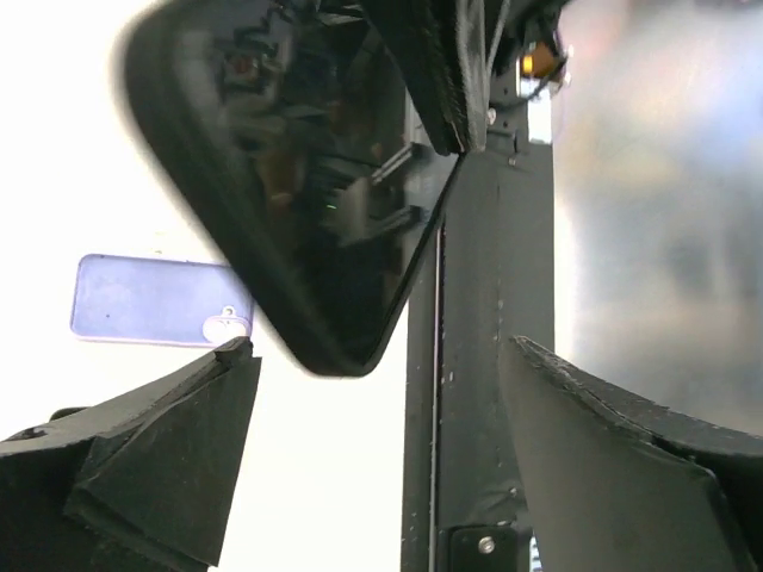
Should you shift left or right to be lined up with the phone located at <138, 300>?
The phone located at <138, 300>? left.
Forward gap along the approach axis between gripper tips and the phone located at <138, 300>?
It's 16.4 cm.
